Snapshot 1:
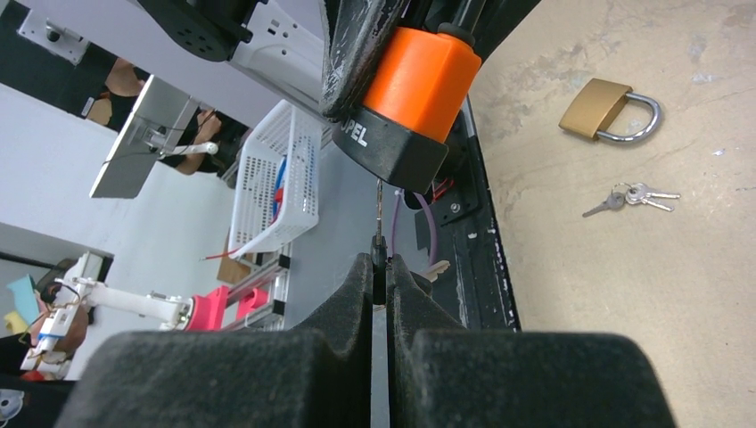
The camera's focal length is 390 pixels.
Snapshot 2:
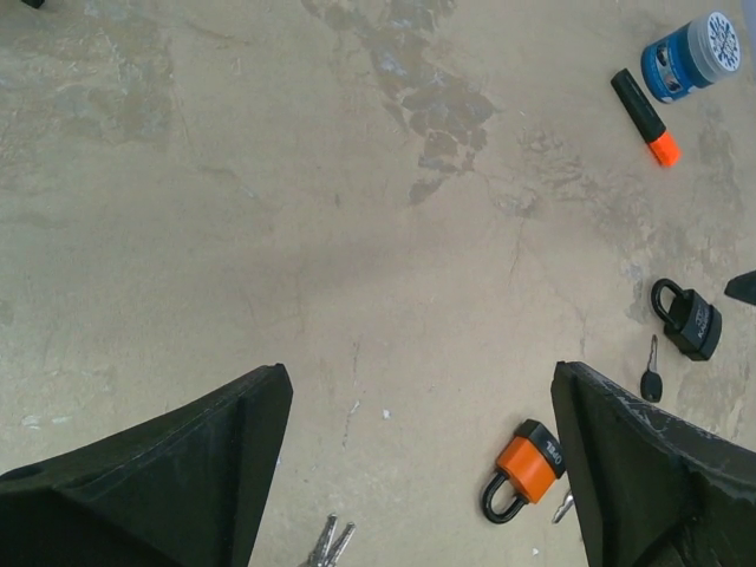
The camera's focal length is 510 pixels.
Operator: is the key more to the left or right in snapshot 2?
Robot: Right
